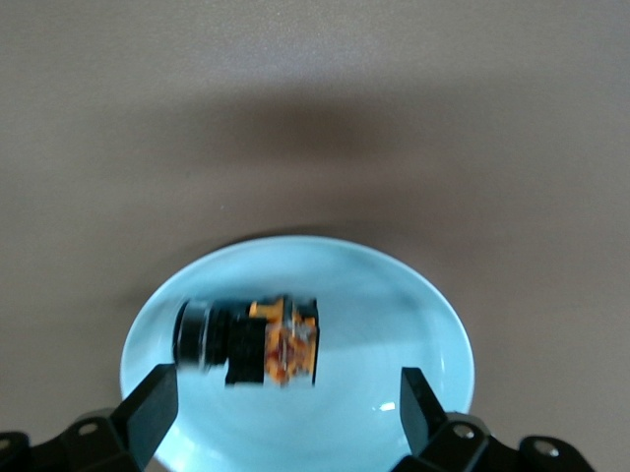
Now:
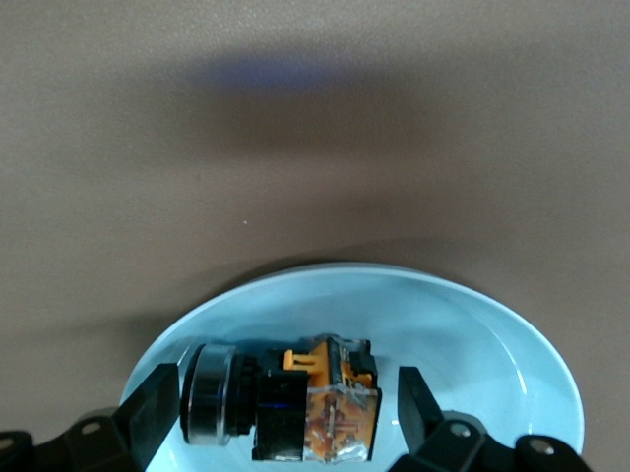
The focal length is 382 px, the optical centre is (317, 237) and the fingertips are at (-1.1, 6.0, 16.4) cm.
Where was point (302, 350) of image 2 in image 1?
[264, 302]
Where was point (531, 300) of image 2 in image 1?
[438, 269]
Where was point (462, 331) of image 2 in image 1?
[387, 292]
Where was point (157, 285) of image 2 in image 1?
[150, 257]
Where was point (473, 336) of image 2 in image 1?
[396, 296]
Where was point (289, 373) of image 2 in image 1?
[253, 318]
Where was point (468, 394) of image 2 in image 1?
[393, 344]
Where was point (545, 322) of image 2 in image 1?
[449, 286]
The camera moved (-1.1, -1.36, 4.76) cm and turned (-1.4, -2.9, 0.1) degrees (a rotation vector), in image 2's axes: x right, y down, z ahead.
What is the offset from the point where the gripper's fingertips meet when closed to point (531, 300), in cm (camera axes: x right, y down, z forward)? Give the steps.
In image 1: (438, 269)
Lens distortion: small
Without the rotation = (438, 269) rotated by (1.4, 2.9, -0.1) degrees = (459, 260)
Parallax in x = 459 - 531 = -72 px
Pixels from centre = 459 - 317 = 142 px
Depth = (focal length · move right - pixels from centre · move ahead) / parallax = (382 · (-1.1) - 142 · 4.76) / (-72) = (-420.2 - 675.92) / (-72) = -1096.12 / (-72) = 15.2 cm
Right of the camera = (x - centre x) · depth / focal length = (531 - 317) · 15.2 / 382 = 8.5 cm
Down from the camera = (y - centre y) · depth / focal length = (300 - 237) · 15.2 / 382 = 2.5 cm
Offset = (right, down, depth) - fingertips = (8.5, 2.5, 15.2) - (-1.1, 6.0, 16.4) = (9.6, -3.5, -1.2) cm
If I closed now, would that point be between the fingertips? no
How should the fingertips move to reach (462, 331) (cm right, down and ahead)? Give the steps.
In image 1: (387, 292)
Lens distortion: small
Without the rotation = (387, 292) rotated by (1.4, 2.9, -0.1) degrees = (407, 283)
Parallax in x = 407 - 462 = -55 px
Pixels from centre = 407 - 317 = 90 px
Depth = (focal length · move right - pixels from centre · move ahead) / parallax = (382 · (-1.1) - 90 · 4.76) / (-55) = (-420.2 - 428.4) / (-55) = -848.6 / (-55) = 15.4 cm
Right of the camera = (x - centre x) · depth / focal length = (462 - 317) · 15.4 / 382 = 5.8 cm
Down from the camera = (y - centre y) · depth / focal length = (331 - 237) · 15.4 / 382 = 3.8 cm
Offset = (right, down, depth) - fingertips = (5.8, 3.8, 15.4) - (-1.1, 6.0, 16.4) = (6.9, -2.2, -1.0) cm
If I closed now, would that point be between the fingertips? no
